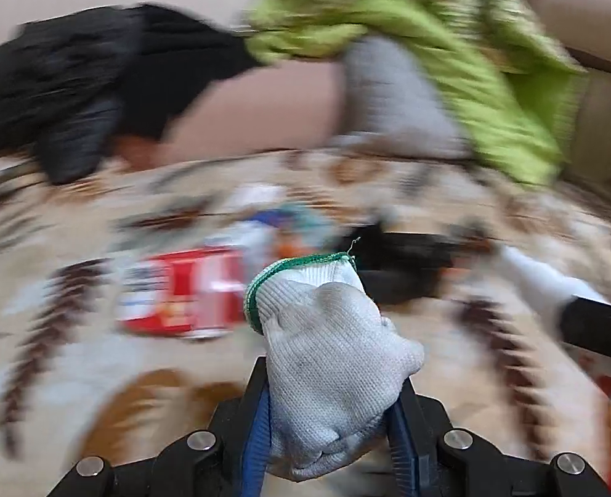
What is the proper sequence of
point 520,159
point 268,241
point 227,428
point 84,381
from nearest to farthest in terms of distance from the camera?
point 227,428, point 84,381, point 268,241, point 520,159

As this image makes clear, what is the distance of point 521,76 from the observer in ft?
2.485

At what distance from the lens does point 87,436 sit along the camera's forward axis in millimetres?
191

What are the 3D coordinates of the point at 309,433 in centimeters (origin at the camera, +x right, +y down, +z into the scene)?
(0.1, 4.8, 9.1)

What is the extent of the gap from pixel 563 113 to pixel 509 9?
10.56 inches

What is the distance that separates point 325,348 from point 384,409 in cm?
2.3

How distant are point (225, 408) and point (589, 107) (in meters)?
0.919

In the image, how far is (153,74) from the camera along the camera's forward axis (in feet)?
2.032

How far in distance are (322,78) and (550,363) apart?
27.46 inches

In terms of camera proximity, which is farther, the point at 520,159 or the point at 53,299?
the point at 520,159

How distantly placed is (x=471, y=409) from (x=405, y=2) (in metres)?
0.865

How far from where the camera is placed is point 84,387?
0.226 meters

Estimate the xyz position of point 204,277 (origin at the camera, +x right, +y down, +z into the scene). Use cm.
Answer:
(-8.0, 2.2, 29.4)

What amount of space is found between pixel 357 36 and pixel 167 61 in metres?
0.407

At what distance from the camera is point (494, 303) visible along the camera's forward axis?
0.336 m

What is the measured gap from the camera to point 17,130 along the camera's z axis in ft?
1.602

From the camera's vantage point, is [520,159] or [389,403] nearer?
[389,403]

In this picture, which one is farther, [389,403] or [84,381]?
[84,381]

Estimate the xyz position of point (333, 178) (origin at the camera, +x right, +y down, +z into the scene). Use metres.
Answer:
(0.044, -0.112, 0.597)

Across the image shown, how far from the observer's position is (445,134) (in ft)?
2.251

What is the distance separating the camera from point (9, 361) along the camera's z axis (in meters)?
0.227

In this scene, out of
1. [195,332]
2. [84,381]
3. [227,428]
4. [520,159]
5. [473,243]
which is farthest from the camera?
[520,159]

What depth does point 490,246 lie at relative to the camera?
43.8cm
